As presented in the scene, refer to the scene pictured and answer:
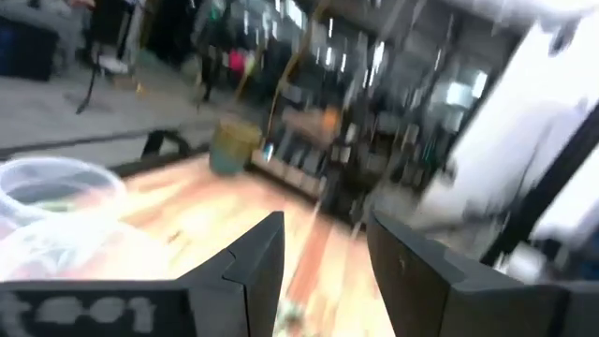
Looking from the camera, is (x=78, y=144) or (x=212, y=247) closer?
(x=212, y=247)

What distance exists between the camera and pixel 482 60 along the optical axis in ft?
10.763

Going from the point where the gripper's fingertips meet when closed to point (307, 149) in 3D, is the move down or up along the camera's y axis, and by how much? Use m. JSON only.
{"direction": "up", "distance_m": 0.199}

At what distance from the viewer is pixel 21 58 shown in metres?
2.549

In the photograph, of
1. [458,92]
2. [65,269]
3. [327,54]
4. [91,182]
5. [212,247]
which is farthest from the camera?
[327,54]

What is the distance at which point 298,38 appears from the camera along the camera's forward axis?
155.96 inches

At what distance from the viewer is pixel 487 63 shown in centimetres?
325.4

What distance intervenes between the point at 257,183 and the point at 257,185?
1.3 centimetres

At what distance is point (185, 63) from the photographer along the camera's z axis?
4563 millimetres

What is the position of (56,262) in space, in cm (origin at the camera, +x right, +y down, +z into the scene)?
(-20.9, 7.7, 25.6)

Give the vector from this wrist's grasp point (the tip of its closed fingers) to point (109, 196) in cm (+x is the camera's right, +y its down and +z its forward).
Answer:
(-21.7, 0.7, 21.5)

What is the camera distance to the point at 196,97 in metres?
4.510

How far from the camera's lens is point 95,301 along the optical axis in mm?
35

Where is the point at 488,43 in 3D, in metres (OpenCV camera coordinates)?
(2.024, -1.395, 3.257)

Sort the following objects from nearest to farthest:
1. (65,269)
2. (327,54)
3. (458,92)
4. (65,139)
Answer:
(65,269) < (65,139) < (458,92) < (327,54)

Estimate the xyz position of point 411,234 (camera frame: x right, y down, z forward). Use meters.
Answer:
(0.030, 0.017, 0.083)

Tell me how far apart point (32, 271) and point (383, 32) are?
402.6 centimetres

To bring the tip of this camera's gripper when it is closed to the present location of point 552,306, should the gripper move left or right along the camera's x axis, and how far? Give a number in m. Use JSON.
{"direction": "right", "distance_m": 0.021}

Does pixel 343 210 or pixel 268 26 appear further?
pixel 268 26

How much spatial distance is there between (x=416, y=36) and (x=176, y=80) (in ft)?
11.319

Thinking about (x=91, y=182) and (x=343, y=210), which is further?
(x=343, y=210)

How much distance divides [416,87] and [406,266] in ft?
12.656

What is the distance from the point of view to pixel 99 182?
33.3 centimetres

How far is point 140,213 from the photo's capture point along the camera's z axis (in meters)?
0.445

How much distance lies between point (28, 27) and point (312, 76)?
9.175ft

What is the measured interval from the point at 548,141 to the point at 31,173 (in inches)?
144.02

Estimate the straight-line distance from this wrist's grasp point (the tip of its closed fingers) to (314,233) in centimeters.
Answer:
54.5
